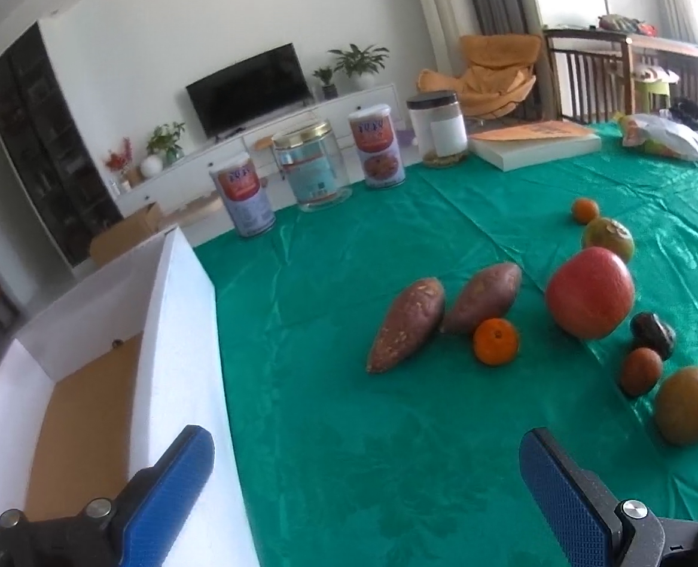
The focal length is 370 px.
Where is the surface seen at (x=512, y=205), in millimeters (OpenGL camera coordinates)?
(197, 99, -413)

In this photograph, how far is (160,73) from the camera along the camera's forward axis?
7.435ft

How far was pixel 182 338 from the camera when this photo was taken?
268 millimetres

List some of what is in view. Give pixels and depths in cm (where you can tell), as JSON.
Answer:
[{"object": "brown-green round fruit", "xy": [689, 404]}, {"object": "flat box", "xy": [537, 144], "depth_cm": 49.3}, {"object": "white box", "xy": [189, 382], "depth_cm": 24.0}, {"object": "white jar", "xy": [436, 128], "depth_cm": 53.3}, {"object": "brown floor", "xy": [82, 406], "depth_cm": 34.6}, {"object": "green-orange fruit", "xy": [608, 238], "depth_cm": 25.6}]

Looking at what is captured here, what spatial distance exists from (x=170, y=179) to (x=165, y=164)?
15.7cm

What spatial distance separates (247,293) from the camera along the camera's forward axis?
42.1 cm

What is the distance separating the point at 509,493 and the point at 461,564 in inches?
1.95

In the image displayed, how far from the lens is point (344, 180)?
55.6 cm

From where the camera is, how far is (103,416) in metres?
0.321

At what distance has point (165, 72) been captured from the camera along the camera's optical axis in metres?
2.276

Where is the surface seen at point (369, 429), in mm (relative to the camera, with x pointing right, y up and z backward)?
(14, -98, -233)

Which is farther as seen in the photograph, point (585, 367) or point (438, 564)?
point (585, 367)

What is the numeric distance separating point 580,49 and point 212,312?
100.40 inches

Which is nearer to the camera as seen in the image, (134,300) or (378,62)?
(134,300)

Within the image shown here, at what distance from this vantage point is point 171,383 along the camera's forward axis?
21.1 centimetres

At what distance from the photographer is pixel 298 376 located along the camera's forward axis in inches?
11.53

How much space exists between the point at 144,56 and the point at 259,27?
0.916 metres

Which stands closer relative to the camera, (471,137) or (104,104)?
(471,137)
